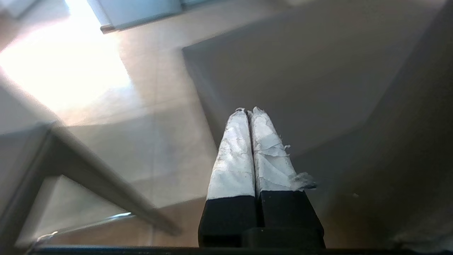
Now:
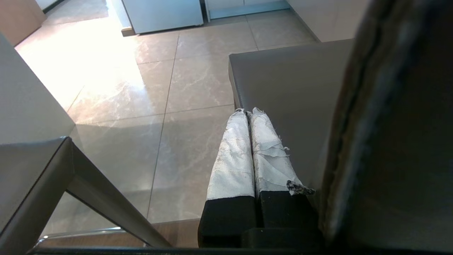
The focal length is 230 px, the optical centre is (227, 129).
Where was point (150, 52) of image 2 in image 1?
[132, 46]
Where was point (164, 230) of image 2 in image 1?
[169, 212]
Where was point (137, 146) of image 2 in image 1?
[132, 138]
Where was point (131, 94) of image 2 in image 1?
[119, 90]
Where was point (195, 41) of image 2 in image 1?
[176, 30]
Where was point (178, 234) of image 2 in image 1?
[181, 213]
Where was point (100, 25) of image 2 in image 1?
[77, 25]
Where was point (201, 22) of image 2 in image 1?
[178, 10]
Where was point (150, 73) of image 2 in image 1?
[135, 67]
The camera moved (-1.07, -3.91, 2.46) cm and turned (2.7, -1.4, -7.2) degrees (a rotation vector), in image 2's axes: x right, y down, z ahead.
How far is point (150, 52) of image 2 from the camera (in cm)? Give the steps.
In image 1: (132, 46)
Lens distortion: small
Corrected for the turn = (132, 46) rotated by (-2.7, 1.4, 7.2) degrees = (150, 48)
Disparity in y = 48 − 52 = -4 px, too small to triangulate
Depth ≈ 188.8 cm
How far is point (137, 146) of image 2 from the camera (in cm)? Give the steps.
In image 1: (132, 138)
Lens distortion: small
Corrected for the turn = (132, 138) rotated by (-2.7, 1.4, 7.2) degrees = (137, 137)
Disparity in y = 137 − 146 = -9 px, too small to triangulate
Depth ≈ 114.3 cm
